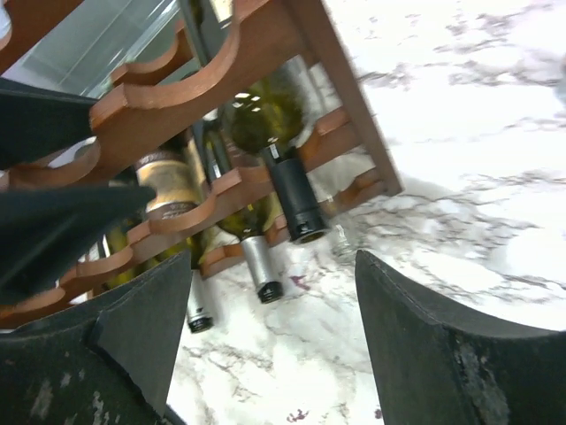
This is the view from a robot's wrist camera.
Which side of the jaws is the wine bottle at (164, 170) on in the picture, left or right?
left
Right or left: which way would the rack at (144, 112) need to move to be horizontally centred in the frame?
right
fingertips past the rack at (144, 112) after moving the gripper 13cm forward? Answer yes or no.
yes
Will the fingertips go beyond the wine bottle at (164, 170) if the gripper is pushed forward 10cm? Answer yes or no.
no
